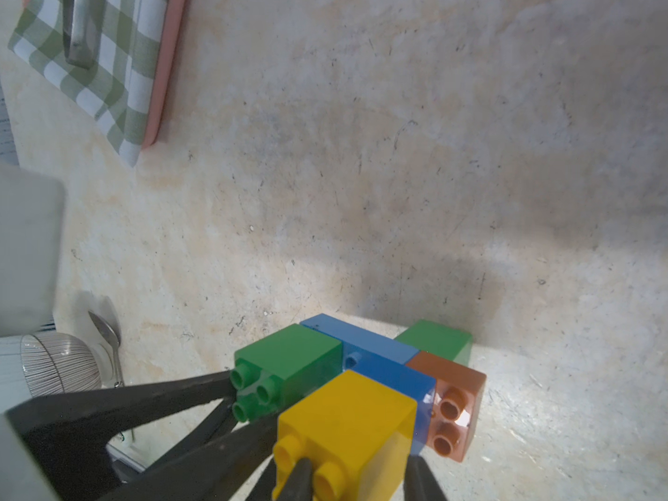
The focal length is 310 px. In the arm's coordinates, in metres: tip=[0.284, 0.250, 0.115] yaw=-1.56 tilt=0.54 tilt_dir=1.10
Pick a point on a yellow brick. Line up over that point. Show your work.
Yellow brick: pixel (348, 419)
Going straight down, the gripper lands at: (366, 463)
Gap right in the picture ~ -0.006 m
Gap up in the picture ~ 0.012 m
Picture right, in the arm's axes = (cos(yaw), sin(yaw)) = (cos(-1.56), sin(-1.56)) = (0.011, -1.000)
Picture up, in the arm's axes = (-sin(yaw), cos(yaw)) = (1.000, 0.011)
Move = gap right * picture right + gap up * picture up = -0.006 * (0.011, -1.000) + 0.012 * (1.000, 0.011) = (0.012, 0.006) m
Target = tip + move = (0.284, 0.250) + (0.012, 0.006) = (0.296, 0.256) m
Length of the move = sqrt(0.012**2 + 0.006**2) = 0.013 m
Already lined up (within 0.02 m)? 0.013 < 0.02, so yes
